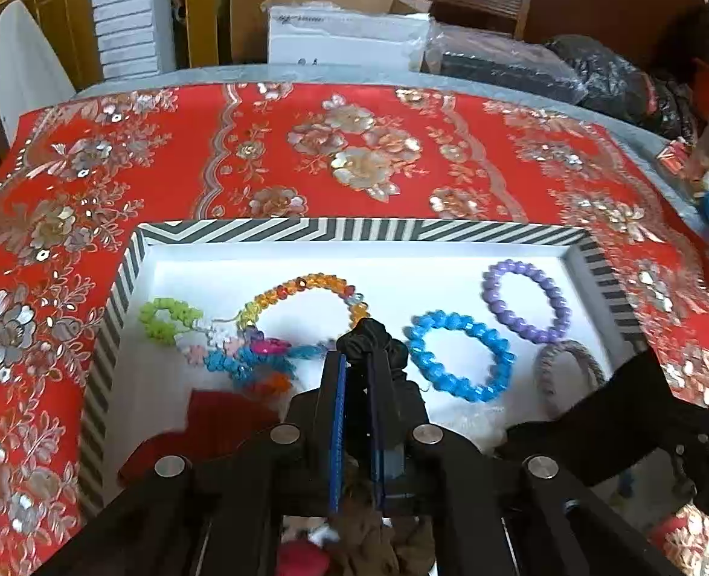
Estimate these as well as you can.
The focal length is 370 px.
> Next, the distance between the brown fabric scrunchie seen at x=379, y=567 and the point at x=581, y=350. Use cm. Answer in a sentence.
The estimated distance from the point at x=581, y=350 to the brown fabric scrunchie seen at x=379, y=567 is 19.6 cm.
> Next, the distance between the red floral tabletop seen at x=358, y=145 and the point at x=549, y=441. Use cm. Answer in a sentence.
The estimated distance from the point at x=549, y=441 to the red floral tabletop seen at x=358, y=145 is 29.8 cm.
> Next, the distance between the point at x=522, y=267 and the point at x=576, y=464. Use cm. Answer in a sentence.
The estimated distance from the point at x=576, y=464 to the point at x=522, y=267 is 15.2 cm.
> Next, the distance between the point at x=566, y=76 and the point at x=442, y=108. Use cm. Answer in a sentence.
The estimated distance from the point at x=442, y=108 to the point at x=566, y=76 is 37.0 cm.
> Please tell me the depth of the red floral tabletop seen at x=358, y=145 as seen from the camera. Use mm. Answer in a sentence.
In this image, the depth of the red floral tabletop seen at x=358, y=145 is roughly 340 mm.
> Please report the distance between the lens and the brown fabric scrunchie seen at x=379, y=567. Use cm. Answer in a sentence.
Looking through the camera, the brown fabric scrunchie seen at x=379, y=567 is about 12.4 cm away.
